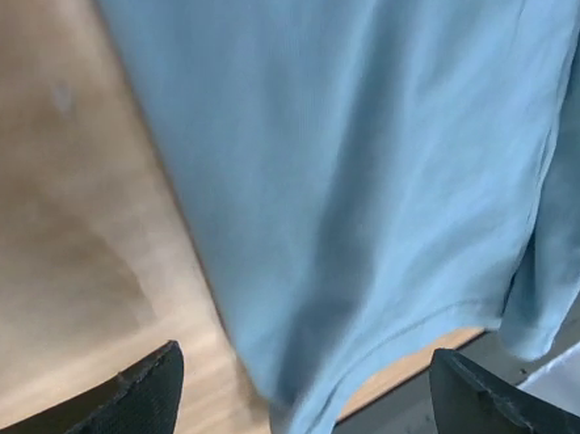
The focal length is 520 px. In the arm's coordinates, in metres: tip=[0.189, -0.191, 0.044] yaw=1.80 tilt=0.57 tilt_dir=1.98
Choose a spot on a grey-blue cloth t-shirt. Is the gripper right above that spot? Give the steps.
Grey-blue cloth t-shirt: at (408, 156)
Where the gripper would land: (263, 293)
Error right in the image ~ 0.045 m
Error up in the image ~ 0.041 m
Image right, in the arm's axes = (cos(yaw), sin(yaw)) = (cos(1.80), sin(1.80)) = (-0.227, 0.974)
Image up, in the arm's axes = (-sin(yaw), cos(yaw)) = (-0.974, -0.227)
Move = error right * image right + error up * image up = 0.045 * (-0.227, 0.974) + 0.041 * (-0.974, -0.227) = (-0.050, 0.035) m
Target = tip + move = (0.189, -0.191) + (-0.050, 0.035) = (0.139, -0.156) m
Length of the move = sqrt((-0.050)**2 + 0.035**2) = 0.061 m
Lined up (within 0.02 m)? 0.061 >= 0.02, so no
